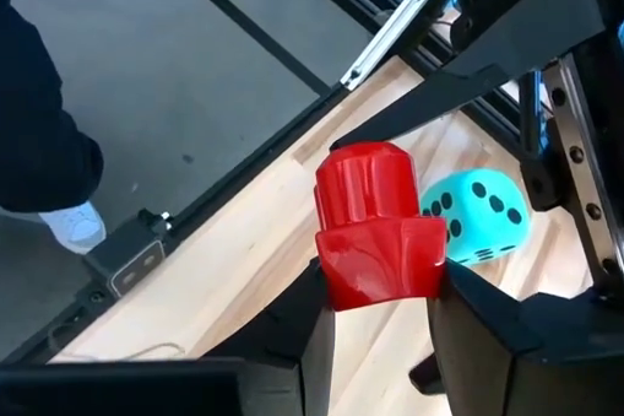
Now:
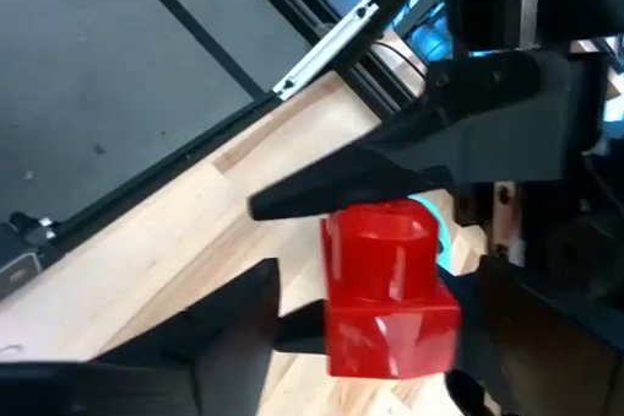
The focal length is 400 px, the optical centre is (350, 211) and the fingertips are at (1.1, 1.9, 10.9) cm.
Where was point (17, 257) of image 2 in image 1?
[148, 244]
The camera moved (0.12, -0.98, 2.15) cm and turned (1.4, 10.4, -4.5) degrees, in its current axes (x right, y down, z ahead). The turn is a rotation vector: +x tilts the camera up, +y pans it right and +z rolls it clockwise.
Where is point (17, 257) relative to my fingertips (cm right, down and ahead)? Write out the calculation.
In image 1: (148, 244)
Lens distortion: small, but the point shifts too little to triangulate reliably
Depth by eye ≈ 22.7 cm
Right of the camera ≈ -19.2 cm
Down from the camera ≈ 2.6 cm
Offset = (right, down, depth) - fingertips = (-19.2, 2.6, 22.7) - (1.1, 1.9, 10.9) = (-20.3, 0.7, 11.8) cm
Between the fingers? no
